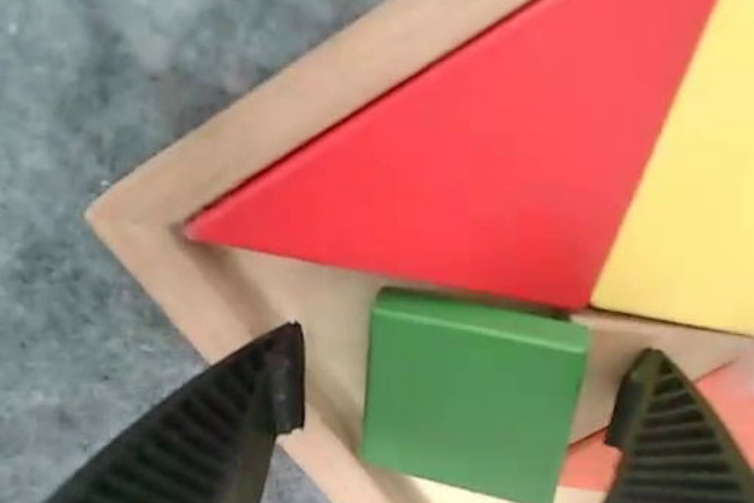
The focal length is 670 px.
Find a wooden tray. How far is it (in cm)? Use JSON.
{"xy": [341, 89], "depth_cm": 10.0}
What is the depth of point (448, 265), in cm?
11.1
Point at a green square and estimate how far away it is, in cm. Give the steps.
Position in the image: (473, 398)
Endpoints: (367, 372), (573, 418)
Span in the image = √((573 - 367)² + (418 - 372)²) = 211 px
Physical span ≈ 3.5 cm
Depth = focal length · physical span / span in the image = 670 · 3.5 / 211 = 11.1 cm
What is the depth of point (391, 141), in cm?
10.2
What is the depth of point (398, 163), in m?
0.104
